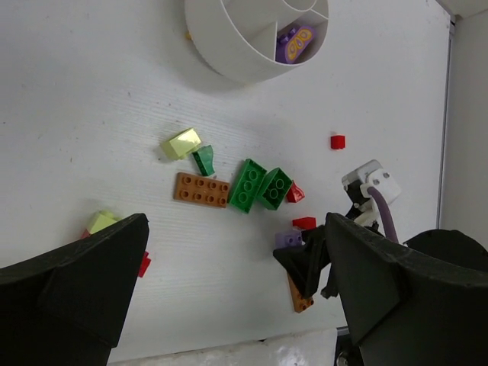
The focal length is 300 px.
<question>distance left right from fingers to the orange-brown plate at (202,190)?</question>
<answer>0.044 meters left</answer>
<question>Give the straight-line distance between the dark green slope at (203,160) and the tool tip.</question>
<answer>0.201 meters</answer>
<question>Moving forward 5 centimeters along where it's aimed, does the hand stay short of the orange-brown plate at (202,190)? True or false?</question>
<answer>True</answer>
